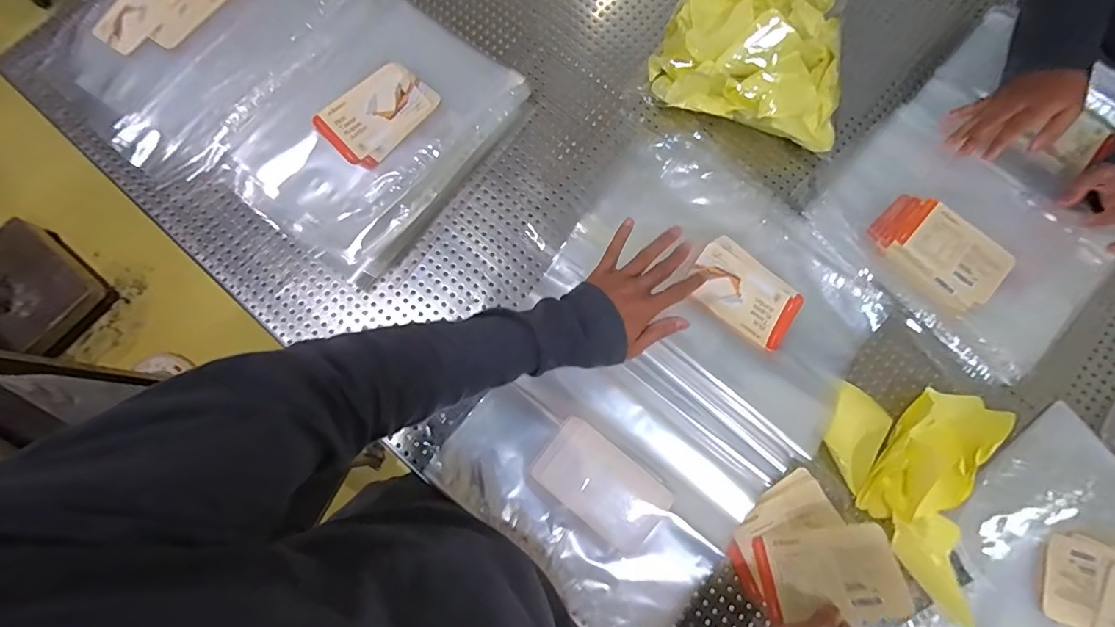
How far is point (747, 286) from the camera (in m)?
0.568
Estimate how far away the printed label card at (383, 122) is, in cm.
61.3
